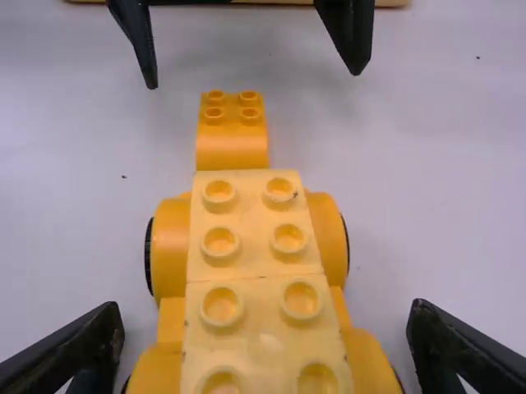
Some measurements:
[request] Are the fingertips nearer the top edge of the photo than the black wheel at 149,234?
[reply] no
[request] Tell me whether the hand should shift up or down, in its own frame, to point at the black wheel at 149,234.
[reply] up
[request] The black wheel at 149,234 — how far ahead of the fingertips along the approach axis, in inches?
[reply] 0.5
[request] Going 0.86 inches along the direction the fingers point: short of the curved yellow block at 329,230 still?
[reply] no
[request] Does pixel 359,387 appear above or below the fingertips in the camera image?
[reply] below
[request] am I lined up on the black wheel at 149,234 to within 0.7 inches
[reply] no
